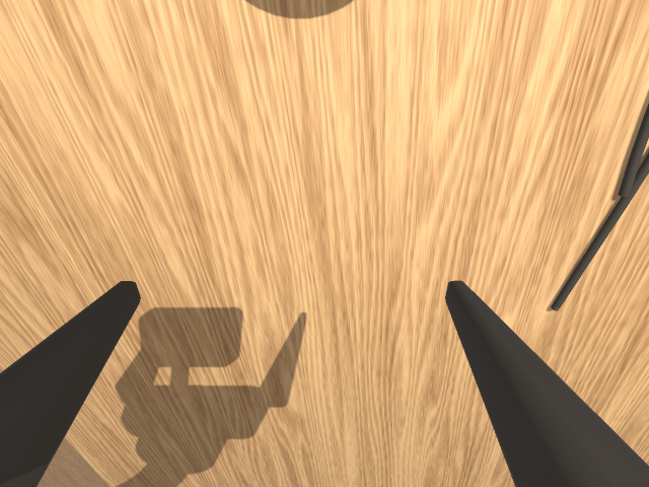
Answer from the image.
The depth of point x=122, y=465 is 0.513 m.
The distance between the lens and point x=405, y=45 is 0.205 m.
Out of point x=331, y=116 and point x=171, y=388, closest to the camera is point x=331, y=116.
Of point x=443, y=123 and point x=46, y=309, the one in front from the camera's view is point x=443, y=123.
